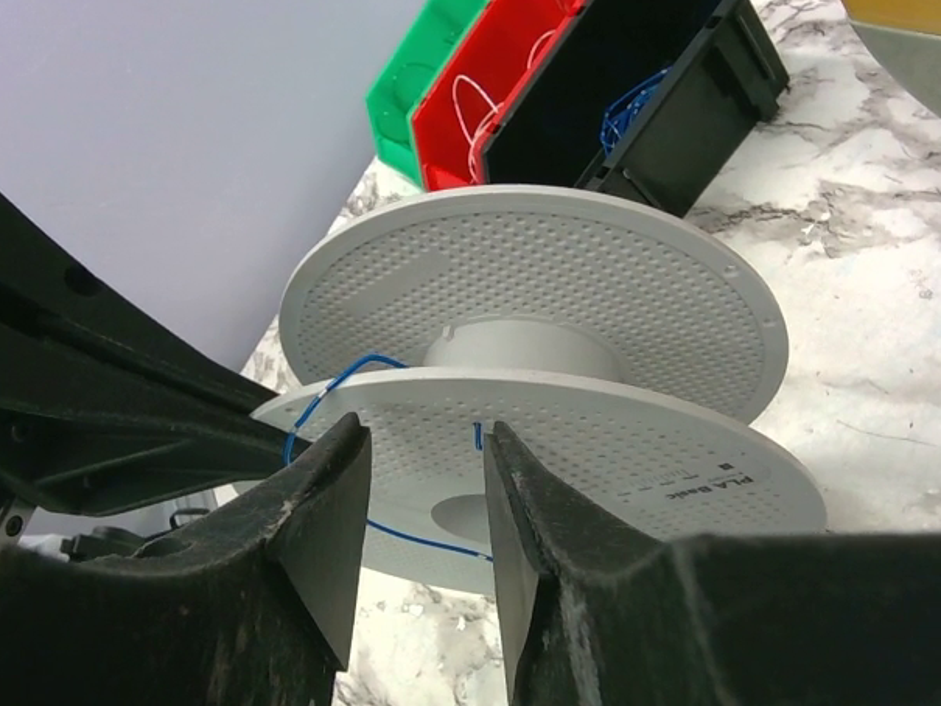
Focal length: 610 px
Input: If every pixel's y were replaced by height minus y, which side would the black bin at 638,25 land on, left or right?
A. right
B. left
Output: A
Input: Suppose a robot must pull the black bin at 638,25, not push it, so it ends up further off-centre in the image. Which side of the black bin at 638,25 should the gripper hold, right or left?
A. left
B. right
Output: B
